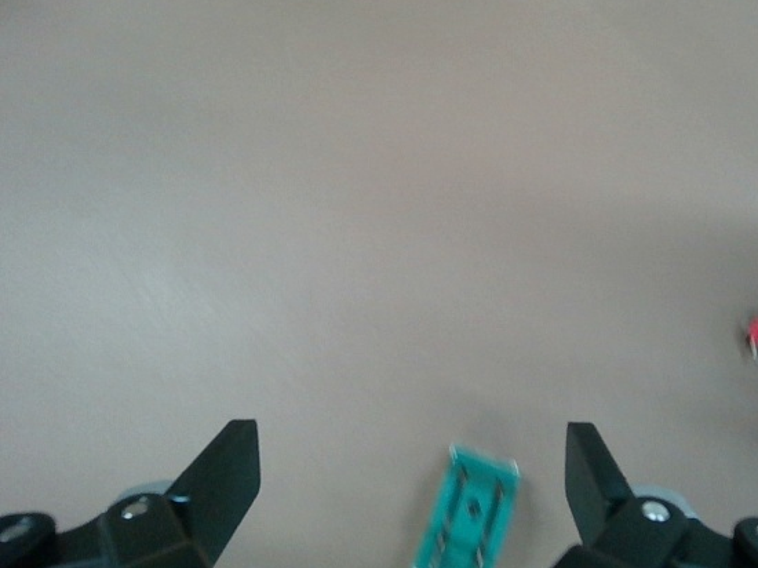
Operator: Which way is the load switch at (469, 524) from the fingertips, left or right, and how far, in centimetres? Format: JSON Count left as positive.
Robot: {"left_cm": -2.3}
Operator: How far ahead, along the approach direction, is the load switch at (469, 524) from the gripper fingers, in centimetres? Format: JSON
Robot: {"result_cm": 11.0}
